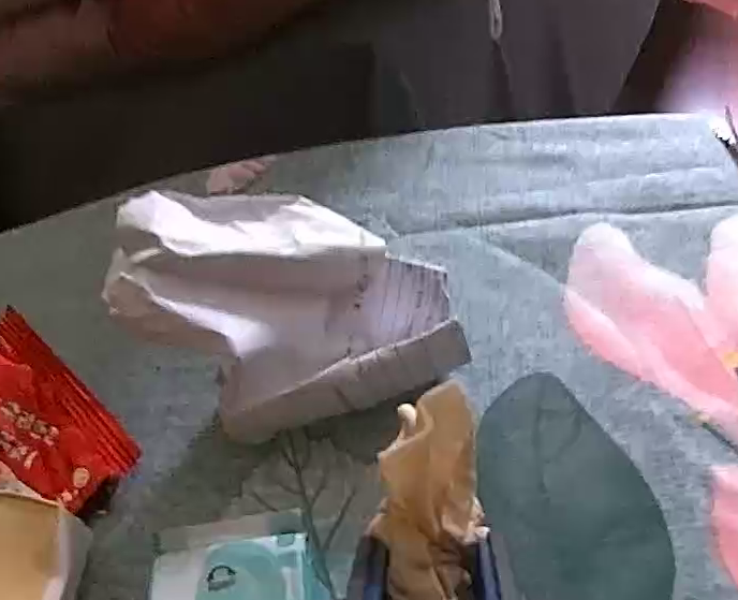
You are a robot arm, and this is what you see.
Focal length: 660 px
### Is a red wrapper visible? Yes or no?
yes

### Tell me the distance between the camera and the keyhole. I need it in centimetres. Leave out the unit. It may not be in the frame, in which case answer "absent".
absent

### How far from the surface at (584, 114) is the surface at (460, 275), in centimetres? Leave out the unit.
70.4

### Out of the surface at (621, 176) and the surface at (274, 360), which is closer in?
surface at (274, 360)

### Give a pixel on a brown crumpled tissue, and its distance along the optical axis in centimetres. It may not be in the frame, in which case answer "absent".
(426, 500), 11.1 cm

